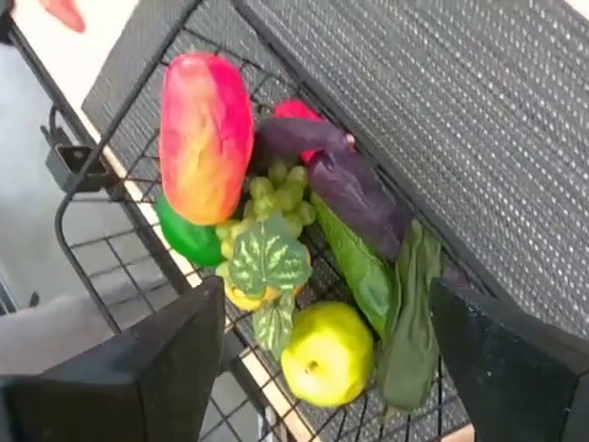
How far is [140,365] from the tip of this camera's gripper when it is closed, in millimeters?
60

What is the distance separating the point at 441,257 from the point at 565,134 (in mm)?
115

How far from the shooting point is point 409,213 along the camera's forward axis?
27.1 centimetres

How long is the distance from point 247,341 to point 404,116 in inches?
9.78

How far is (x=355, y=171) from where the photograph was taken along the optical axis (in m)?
0.252

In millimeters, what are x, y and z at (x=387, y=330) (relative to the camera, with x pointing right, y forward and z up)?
(63, 268, -74)

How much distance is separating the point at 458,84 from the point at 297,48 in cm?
13.2

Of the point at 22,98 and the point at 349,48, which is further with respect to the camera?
the point at 22,98

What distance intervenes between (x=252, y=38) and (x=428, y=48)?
15.2 centimetres

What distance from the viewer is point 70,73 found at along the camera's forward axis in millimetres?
458

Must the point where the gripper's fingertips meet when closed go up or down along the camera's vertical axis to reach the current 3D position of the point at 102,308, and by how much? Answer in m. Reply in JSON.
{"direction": "down", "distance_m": 0.045}

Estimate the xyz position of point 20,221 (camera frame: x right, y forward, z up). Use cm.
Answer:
(-138.5, 199.3, -0.3)

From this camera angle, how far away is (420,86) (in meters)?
0.290

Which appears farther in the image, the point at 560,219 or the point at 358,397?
the point at 358,397

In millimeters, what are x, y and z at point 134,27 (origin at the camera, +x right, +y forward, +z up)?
(-164, 407, 198)

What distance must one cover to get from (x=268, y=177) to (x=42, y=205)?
1.978 meters

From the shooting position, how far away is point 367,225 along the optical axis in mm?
262

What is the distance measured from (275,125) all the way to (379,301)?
14.1cm

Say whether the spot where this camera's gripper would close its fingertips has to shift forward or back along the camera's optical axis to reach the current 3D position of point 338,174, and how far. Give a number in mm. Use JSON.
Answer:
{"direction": "forward", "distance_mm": 143}

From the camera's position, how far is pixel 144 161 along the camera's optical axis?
0.421 metres

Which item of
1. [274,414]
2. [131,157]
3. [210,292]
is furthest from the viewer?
[131,157]

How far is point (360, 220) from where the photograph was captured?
10.29 inches

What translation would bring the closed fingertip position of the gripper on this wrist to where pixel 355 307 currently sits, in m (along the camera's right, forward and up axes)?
(0.039, 0.217, -0.052)

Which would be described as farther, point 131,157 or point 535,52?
point 131,157

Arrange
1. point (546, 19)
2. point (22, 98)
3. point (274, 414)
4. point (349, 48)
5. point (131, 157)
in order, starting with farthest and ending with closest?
point (22, 98)
point (131, 157)
point (274, 414)
point (349, 48)
point (546, 19)

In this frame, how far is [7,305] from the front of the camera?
2.073 metres

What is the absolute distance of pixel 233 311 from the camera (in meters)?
0.387
